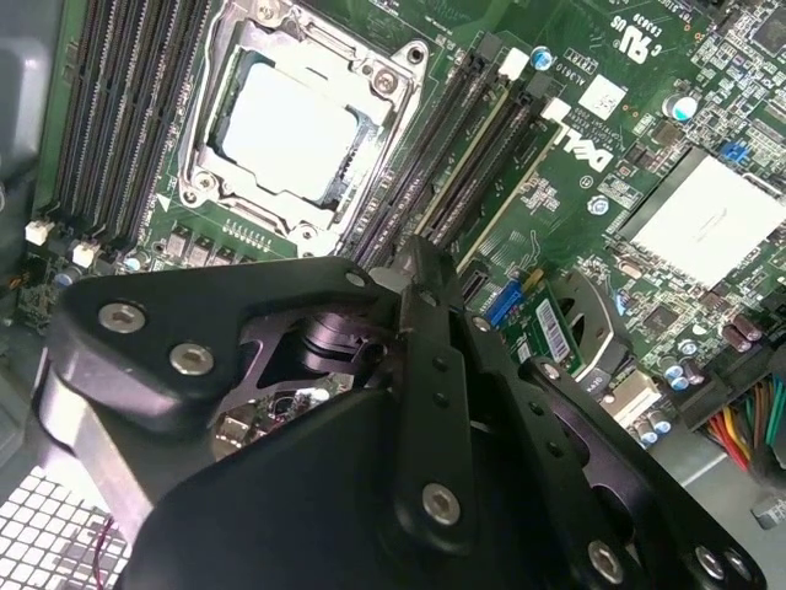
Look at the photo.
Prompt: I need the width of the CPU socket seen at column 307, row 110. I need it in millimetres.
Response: 73 mm

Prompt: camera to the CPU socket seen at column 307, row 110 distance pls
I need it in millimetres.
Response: 179 mm

